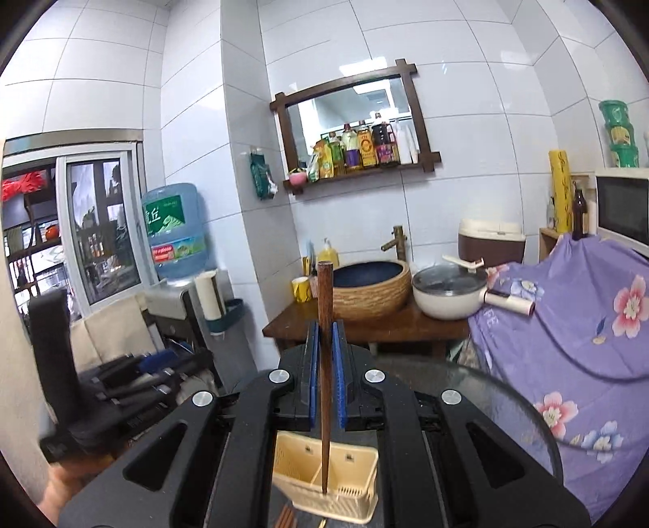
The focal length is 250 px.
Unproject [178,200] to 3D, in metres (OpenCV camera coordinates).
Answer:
(-0.576, -0.241, 0.846)

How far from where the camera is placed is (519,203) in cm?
89.7

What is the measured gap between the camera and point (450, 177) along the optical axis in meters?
1.000

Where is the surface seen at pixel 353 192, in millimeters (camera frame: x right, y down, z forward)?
(144, -338, 1185)

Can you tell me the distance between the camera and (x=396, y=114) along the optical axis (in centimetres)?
100.5

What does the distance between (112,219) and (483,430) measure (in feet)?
4.437

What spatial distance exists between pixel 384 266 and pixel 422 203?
13.67 inches

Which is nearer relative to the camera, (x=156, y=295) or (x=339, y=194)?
(x=156, y=295)

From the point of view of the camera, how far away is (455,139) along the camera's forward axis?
938 millimetres

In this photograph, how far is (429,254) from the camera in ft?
3.715

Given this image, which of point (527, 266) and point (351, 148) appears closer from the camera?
point (527, 266)

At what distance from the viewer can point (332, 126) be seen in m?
1.128

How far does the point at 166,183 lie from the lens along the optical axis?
1.087 metres

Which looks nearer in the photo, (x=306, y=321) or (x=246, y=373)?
(x=306, y=321)

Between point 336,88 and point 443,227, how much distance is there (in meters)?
0.860

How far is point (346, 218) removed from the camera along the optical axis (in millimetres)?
1232

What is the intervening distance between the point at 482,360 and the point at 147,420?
2.774ft
